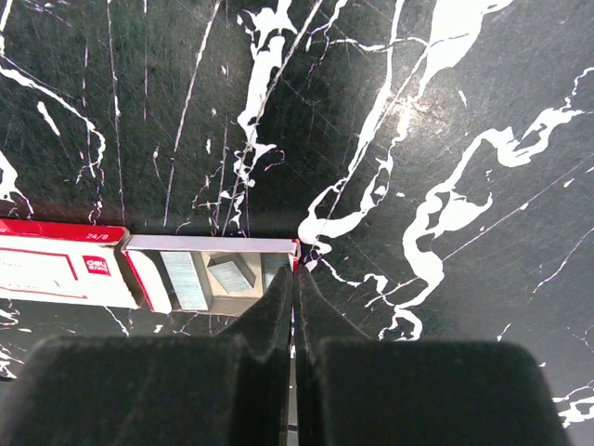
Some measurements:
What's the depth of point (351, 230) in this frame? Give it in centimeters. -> 13.9 cm
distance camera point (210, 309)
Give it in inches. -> 6.4 in
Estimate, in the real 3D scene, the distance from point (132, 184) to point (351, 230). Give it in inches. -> 3.2 in
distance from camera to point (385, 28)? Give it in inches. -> 3.7 in
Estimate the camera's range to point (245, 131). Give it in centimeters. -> 11.5 cm
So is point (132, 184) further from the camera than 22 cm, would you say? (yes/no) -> no
